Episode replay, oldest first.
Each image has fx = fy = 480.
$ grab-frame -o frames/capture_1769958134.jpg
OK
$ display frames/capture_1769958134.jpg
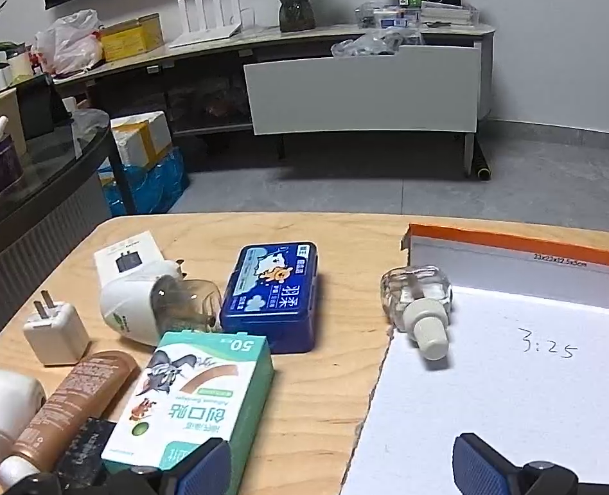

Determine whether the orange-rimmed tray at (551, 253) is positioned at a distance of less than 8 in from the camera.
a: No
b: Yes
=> a
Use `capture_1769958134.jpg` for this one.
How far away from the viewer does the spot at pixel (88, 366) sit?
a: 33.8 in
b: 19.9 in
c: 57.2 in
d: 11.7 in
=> d
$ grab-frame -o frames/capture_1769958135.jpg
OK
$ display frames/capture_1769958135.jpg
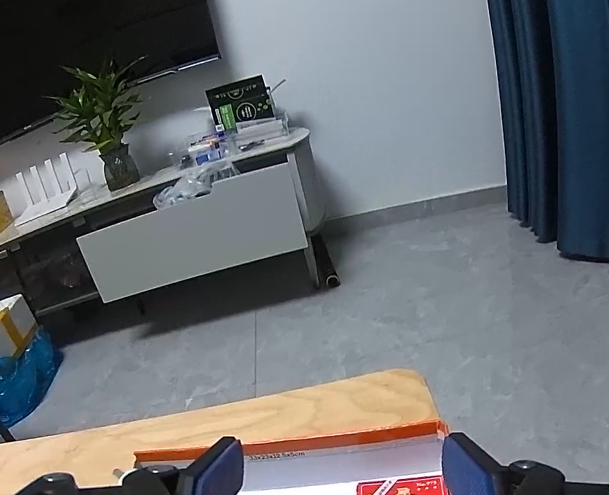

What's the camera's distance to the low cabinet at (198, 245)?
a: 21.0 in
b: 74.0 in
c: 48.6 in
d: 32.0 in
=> c
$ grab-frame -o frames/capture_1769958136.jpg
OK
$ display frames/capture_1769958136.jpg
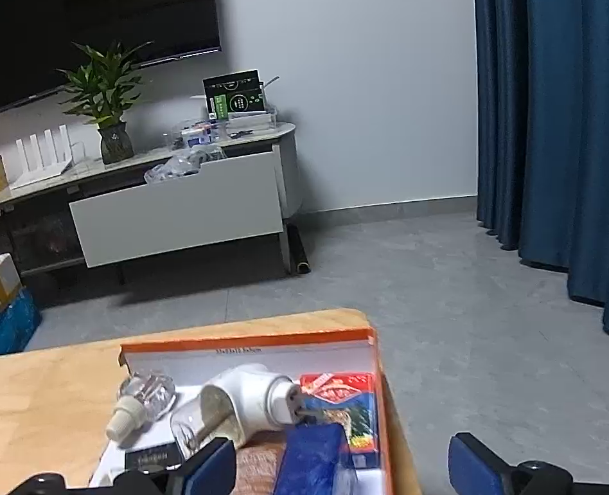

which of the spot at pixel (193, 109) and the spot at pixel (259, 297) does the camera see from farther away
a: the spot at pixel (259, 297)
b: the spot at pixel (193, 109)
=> b
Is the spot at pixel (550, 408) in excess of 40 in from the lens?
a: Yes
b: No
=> b
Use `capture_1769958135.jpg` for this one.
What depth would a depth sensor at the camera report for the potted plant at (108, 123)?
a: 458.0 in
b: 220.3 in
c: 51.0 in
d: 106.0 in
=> c
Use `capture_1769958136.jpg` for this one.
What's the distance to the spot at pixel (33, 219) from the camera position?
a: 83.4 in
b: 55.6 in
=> b
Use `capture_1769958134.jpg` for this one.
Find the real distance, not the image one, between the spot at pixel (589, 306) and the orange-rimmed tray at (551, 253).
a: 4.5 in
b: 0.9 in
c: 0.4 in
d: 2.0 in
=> d
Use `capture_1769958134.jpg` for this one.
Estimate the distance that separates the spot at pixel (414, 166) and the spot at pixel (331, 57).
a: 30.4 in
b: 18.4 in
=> b
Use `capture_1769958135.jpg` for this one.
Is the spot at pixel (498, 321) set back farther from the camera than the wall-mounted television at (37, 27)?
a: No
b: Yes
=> a
